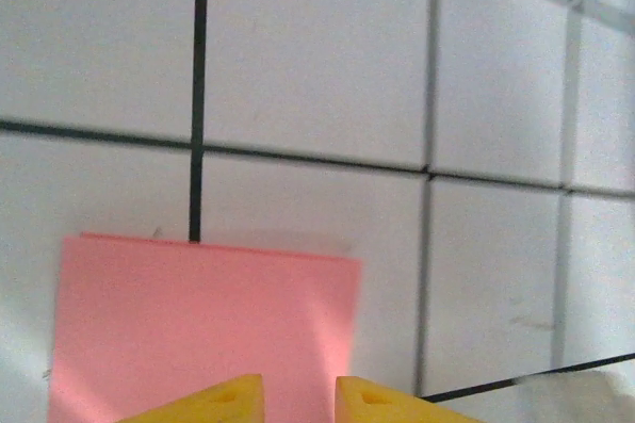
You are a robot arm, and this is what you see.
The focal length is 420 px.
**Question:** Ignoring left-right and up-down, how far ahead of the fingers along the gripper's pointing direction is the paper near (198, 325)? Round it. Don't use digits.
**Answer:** four centimetres

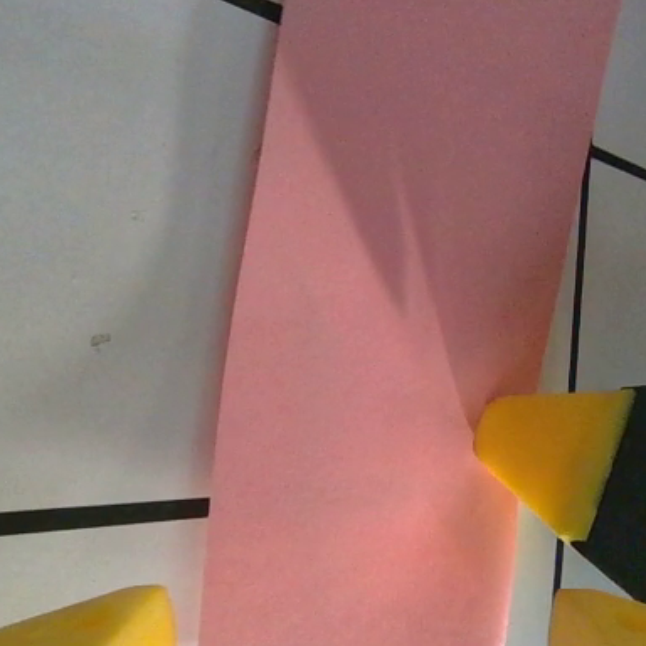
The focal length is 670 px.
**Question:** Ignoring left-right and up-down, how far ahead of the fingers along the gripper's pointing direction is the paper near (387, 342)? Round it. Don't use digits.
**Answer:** eight centimetres

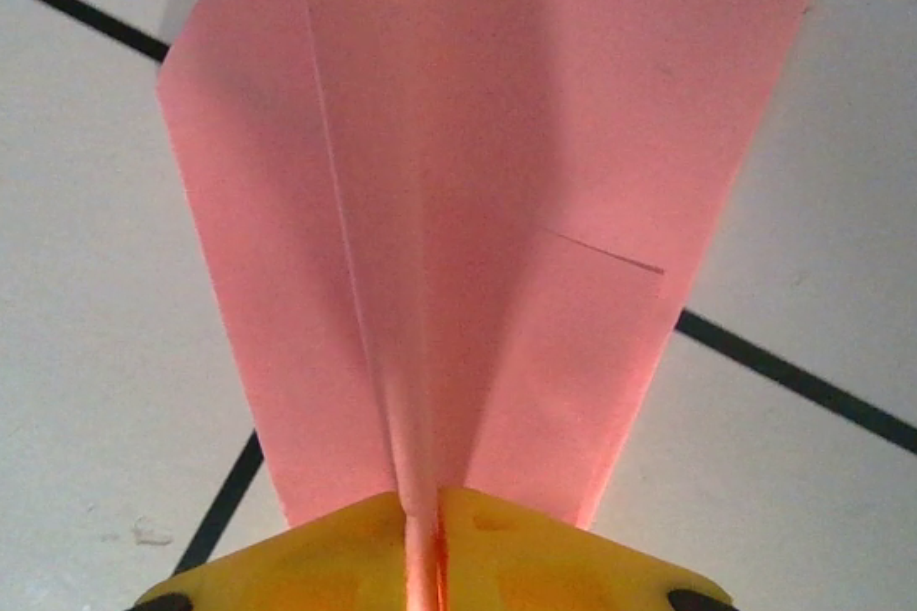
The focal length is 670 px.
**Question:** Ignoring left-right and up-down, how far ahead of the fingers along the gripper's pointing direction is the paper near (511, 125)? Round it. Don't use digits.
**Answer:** four centimetres

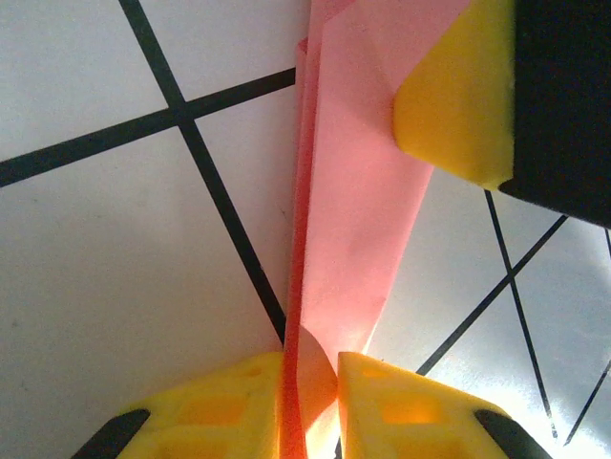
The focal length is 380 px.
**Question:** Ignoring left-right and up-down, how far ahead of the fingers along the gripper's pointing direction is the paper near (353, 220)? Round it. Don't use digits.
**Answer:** three centimetres

